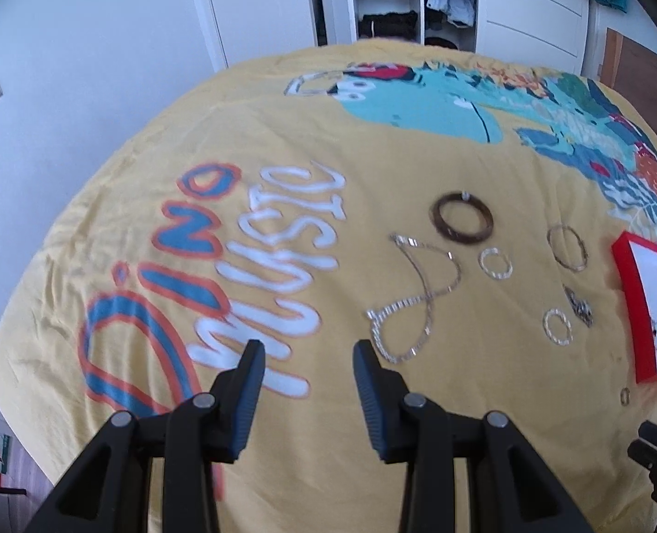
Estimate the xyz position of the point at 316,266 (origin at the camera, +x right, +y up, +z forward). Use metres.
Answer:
(-0.011, 0.000, 0.265)

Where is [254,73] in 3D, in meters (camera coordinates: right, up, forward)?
(-0.223, 0.618, 0.730)

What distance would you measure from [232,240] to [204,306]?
0.274ft

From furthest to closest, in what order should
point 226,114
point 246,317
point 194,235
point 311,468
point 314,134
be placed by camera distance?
point 226,114 → point 314,134 → point 194,235 → point 246,317 → point 311,468

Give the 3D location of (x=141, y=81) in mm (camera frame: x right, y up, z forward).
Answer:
(-1088, 1128, 1147)

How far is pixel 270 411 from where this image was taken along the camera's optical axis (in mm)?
186

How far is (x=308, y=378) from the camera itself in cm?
20.2

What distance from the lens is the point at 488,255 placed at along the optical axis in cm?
27.1

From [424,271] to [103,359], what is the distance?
0.335 metres

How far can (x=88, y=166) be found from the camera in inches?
38.73

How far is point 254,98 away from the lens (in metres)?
0.561

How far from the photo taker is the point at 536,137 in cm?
42.0

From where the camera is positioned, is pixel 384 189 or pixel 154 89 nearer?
pixel 384 189

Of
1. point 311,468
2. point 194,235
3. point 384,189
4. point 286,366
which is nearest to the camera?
point 311,468

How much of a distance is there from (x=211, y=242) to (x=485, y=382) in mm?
299

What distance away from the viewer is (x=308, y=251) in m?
0.278

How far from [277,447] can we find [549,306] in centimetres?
28.8

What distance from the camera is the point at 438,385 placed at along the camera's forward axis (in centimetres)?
19.3

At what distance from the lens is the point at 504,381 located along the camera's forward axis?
7.47 inches

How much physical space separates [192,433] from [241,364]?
0.038 metres

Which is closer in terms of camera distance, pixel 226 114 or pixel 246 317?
pixel 246 317

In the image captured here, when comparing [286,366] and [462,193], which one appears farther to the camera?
[462,193]

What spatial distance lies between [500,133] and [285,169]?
16.04 inches
